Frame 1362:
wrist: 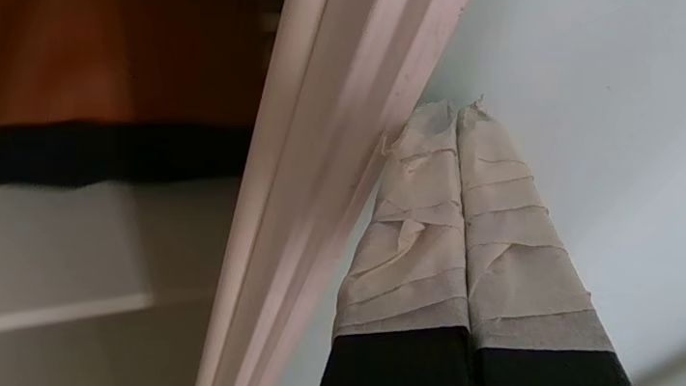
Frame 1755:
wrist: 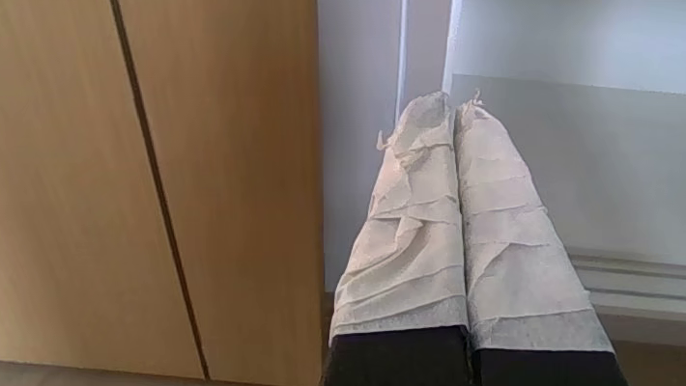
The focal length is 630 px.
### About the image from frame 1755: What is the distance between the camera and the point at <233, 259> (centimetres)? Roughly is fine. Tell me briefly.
Somewhere near 73 cm.

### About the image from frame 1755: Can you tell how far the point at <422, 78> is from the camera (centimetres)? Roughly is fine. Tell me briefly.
71 cm.

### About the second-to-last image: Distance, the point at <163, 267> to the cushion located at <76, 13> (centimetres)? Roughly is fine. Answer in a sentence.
They're about 16 cm apart.

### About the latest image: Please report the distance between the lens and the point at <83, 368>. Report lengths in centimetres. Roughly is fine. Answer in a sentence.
The point at <83, 368> sits about 95 cm away.

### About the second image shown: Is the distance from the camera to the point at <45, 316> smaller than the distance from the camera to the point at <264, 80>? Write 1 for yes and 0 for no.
0

